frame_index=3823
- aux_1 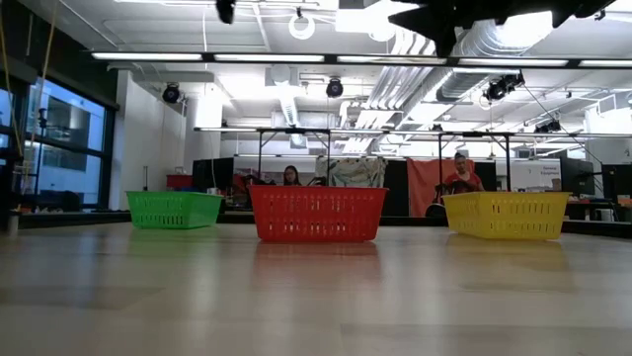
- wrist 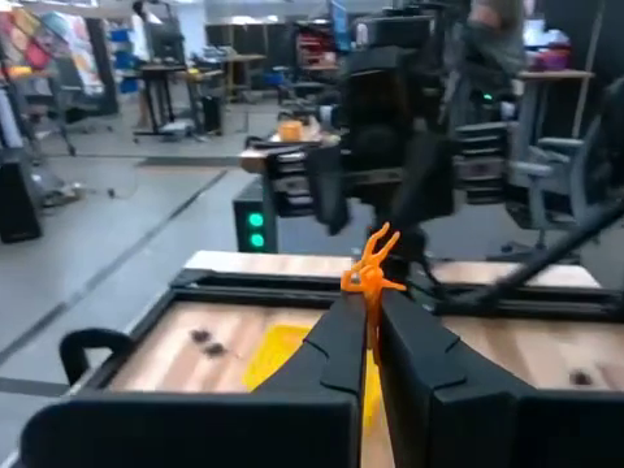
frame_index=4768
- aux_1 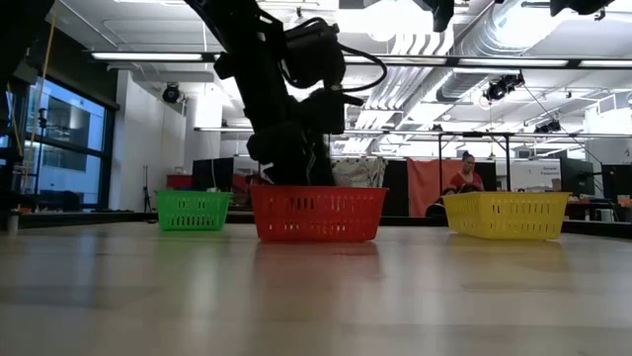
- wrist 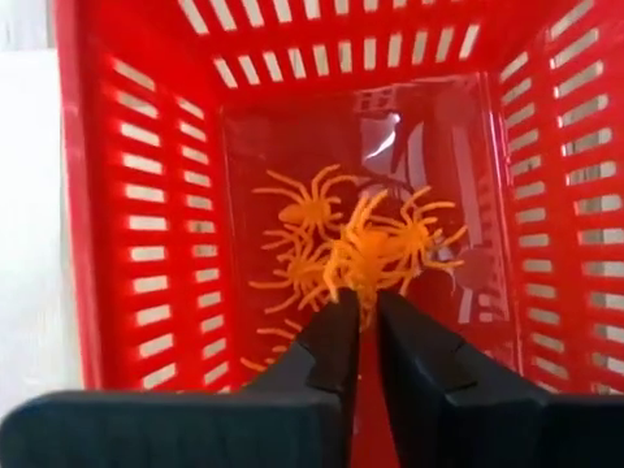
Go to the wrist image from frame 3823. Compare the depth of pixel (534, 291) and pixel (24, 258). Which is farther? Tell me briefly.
Pixel (24, 258) sits farther back.
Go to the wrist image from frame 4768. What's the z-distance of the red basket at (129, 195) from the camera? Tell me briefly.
0.3ft.
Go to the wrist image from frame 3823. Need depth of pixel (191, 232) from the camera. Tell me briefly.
10.5ft, roughly.
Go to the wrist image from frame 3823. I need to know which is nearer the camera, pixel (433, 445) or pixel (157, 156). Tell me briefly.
Pixel (433, 445) is nearer the lens.
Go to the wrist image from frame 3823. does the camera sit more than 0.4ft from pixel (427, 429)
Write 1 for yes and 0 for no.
0
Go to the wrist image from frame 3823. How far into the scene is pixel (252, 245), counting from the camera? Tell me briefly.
About 7.7ft.
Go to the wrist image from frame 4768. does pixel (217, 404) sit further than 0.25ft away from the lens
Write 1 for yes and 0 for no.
0
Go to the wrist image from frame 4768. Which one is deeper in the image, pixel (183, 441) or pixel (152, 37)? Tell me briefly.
It would be pixel (152, 37).
